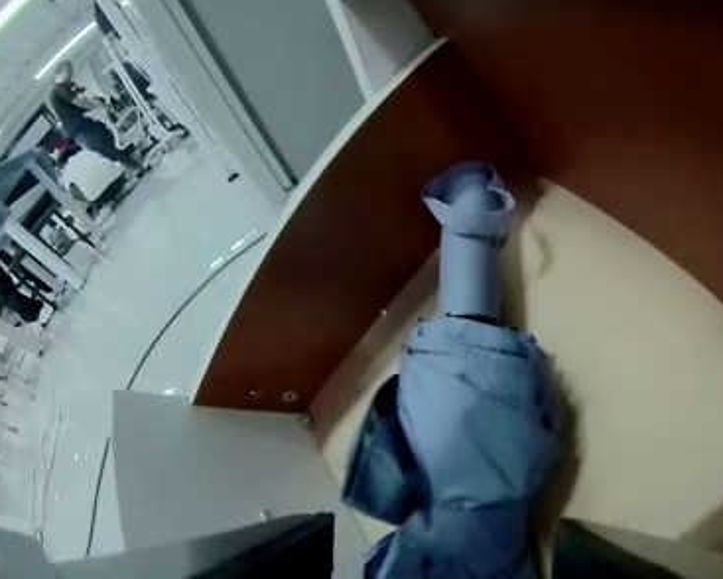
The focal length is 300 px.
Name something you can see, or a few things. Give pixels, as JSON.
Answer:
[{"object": "folded blue umbrella", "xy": [463, 520]}]

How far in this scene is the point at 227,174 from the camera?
3.092 ft

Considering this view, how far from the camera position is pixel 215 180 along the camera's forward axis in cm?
107.6

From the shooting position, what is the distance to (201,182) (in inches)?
46.30

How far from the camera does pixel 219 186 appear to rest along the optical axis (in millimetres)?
997

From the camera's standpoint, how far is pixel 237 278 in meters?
0.540

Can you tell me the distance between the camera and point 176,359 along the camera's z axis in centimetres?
48.5

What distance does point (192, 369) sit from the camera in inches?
17.58
